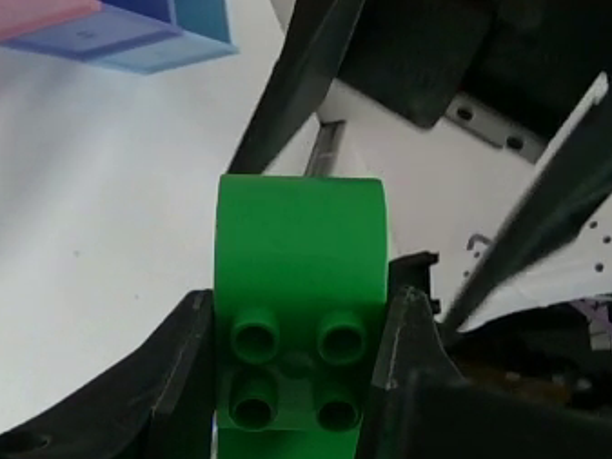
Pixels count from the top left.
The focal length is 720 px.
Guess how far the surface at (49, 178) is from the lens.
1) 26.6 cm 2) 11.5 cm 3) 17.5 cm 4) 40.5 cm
4
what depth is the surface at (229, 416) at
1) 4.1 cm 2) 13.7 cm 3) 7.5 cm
2
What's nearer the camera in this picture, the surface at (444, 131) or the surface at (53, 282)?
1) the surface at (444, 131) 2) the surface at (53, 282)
2
